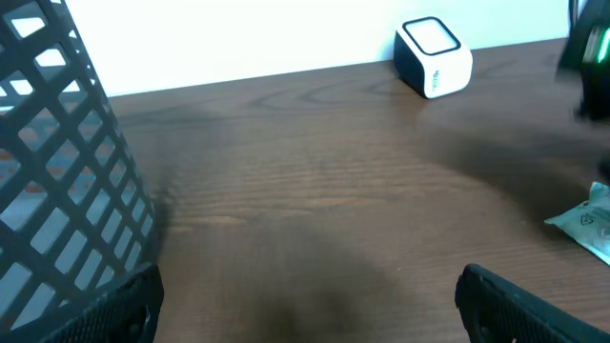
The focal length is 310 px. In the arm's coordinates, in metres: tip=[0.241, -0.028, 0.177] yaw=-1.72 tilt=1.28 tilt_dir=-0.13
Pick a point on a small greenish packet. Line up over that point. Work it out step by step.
Small greenish packet: pixel (583, 222)
Going straight down, the gripper lands: below the image
Offset right in the image: about 0.254 m
Offset up in the image: about 0.137 m
Image right, in the arm's axes = (cos(yaw), sin(yaw)) = (cos(-1.72), sin(-1.72)) = (-0.149, -0.989)
Image up, in the arm's axes = (-sin(yaw), cos(yaw)) = (0.989, -0.149)
Move = offset right * image right + offset up * image up = 0.254 * (-0.149, -0.989) + 0.137 * (0.989, -0.149) = (0.098, -0.272) m
Target = tip + move = (0.241, -0.028) + (0.098, -0.272) = (0.339, -0.300) m
Distance to move = sqrt(0.098^2 + (-0.272)^2) = 0.289 m
Already lined up (within 0.02 m)? 0.289 >= 0.02, so no
